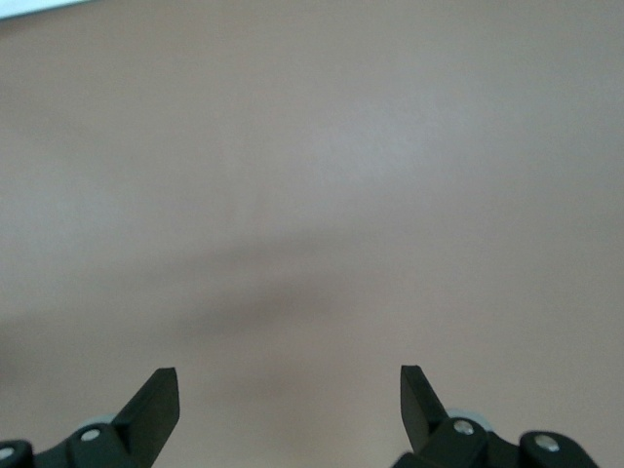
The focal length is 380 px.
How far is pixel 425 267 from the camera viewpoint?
613 millimetres

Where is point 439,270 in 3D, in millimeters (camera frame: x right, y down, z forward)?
(203, 57, 612)

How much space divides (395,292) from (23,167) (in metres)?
0.651

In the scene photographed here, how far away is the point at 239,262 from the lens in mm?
628

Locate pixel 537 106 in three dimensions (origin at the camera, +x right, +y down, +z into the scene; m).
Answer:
(0.346, -0.200, 0.580)

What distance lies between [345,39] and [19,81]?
52.9cm

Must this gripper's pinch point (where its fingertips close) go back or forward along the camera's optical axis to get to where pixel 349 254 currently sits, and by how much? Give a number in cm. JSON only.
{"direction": "forward", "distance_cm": 45.7}

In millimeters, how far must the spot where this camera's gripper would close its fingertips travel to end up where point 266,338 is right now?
491

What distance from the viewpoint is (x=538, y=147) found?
588 mm

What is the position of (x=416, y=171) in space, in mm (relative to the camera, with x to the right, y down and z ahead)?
(164, -103, 603)

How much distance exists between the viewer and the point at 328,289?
0.624 m

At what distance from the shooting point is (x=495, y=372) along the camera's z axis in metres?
0.628

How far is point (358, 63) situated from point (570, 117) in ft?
1.117

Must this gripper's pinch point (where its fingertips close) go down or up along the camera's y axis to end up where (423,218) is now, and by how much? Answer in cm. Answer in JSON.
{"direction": "up", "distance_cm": 8.7}

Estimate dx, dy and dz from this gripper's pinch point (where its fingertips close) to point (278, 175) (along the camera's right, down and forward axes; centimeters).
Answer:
(-4.8, -15.8, 44.7)

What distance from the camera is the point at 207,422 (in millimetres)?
652

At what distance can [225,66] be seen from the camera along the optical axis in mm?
597

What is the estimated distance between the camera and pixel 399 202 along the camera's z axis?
61.0cm

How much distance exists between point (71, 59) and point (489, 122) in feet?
2.223

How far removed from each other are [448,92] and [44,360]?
815mm

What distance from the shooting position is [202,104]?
0.605 metres

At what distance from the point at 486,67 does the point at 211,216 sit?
49.4cm
